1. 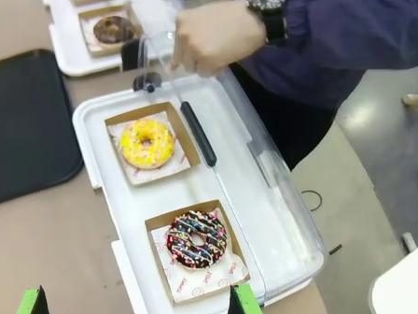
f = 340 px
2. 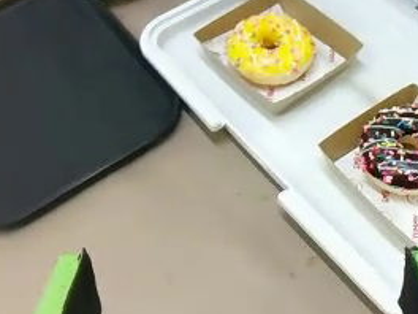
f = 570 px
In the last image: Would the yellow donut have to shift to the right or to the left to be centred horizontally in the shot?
Left
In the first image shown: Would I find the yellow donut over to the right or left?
Left
